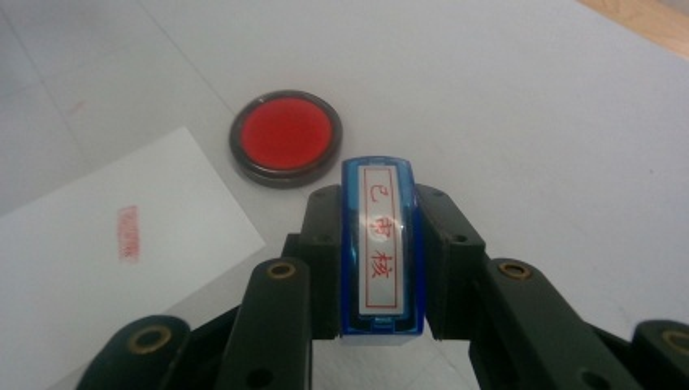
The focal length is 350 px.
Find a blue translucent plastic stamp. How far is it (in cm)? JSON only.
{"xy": [381, 234], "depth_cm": 8.8}
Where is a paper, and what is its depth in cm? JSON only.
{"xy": [116, 246], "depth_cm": 19.3}
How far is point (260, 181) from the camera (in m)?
0.207
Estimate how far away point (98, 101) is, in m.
0.243
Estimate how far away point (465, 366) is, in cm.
16.5
